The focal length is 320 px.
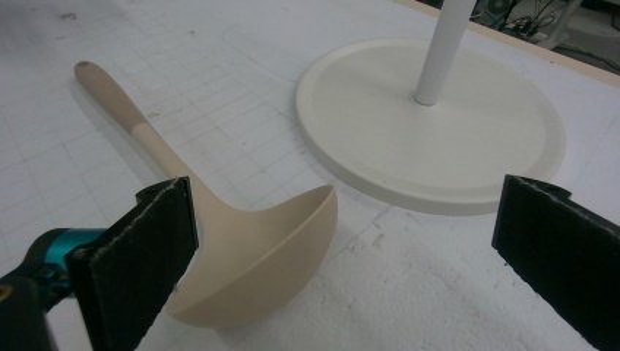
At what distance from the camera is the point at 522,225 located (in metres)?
0.083

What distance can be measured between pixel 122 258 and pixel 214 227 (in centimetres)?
12.7

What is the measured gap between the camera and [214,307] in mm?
112

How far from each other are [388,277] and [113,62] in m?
0.319

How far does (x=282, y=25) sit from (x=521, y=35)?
1.924 metres

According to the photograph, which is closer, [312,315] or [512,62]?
[312,315]

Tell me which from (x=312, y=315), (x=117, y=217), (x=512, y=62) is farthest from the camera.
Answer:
(x=512, y=62)

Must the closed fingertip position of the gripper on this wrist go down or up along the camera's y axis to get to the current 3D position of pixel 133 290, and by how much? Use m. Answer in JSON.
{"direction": "down", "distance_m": 0.016}

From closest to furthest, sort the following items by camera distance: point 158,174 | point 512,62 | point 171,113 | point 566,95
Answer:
1. point 158,174
2. point 171,113
3. point 566,95
4. point 512,62

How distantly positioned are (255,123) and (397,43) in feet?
0.575

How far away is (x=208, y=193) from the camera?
0.658 feet

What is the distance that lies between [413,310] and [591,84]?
0.970ft

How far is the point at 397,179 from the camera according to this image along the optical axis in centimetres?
20.2

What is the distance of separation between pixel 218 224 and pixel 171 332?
6.0 cm

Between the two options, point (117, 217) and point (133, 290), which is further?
point (117, 217)

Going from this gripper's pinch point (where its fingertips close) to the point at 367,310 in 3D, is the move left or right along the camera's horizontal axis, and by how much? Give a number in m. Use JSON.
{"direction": "right", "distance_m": 0.020}

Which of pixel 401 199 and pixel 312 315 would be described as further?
pixel 401 199

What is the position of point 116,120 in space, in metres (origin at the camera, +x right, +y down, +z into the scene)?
(-0.145, -0.041, 0.237)

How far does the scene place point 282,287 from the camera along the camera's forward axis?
122mm

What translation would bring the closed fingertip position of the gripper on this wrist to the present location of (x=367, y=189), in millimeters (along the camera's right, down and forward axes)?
(28, 3, 91)

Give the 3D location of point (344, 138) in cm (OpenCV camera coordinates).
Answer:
(2.5, -2.6, 22.7)

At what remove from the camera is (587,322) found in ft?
0.223

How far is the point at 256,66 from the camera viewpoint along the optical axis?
0.306 metres

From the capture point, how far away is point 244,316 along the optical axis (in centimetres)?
12.1

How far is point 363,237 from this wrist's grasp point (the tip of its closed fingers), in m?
0.082

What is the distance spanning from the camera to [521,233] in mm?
83

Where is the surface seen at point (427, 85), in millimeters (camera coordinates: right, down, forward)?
(91, -69, 243)
